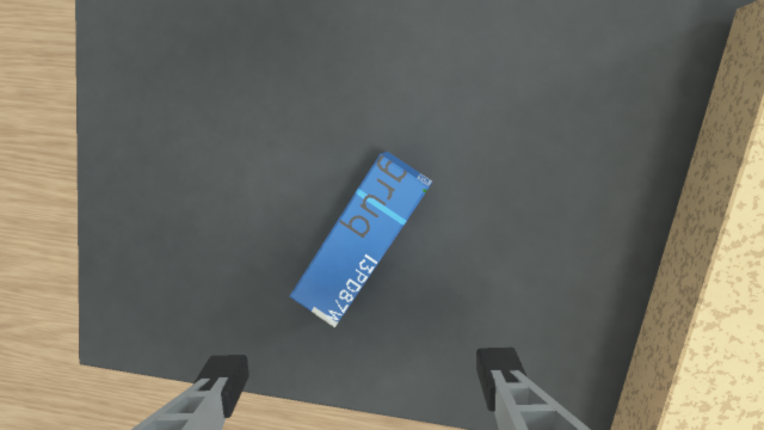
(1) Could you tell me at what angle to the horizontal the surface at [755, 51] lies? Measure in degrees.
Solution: 90°
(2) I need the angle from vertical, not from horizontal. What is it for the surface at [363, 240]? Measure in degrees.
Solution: 90°
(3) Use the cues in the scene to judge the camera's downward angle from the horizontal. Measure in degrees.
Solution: 77°
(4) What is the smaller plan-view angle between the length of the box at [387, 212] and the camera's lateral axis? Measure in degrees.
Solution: 57°
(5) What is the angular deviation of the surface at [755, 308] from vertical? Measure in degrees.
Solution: 90°
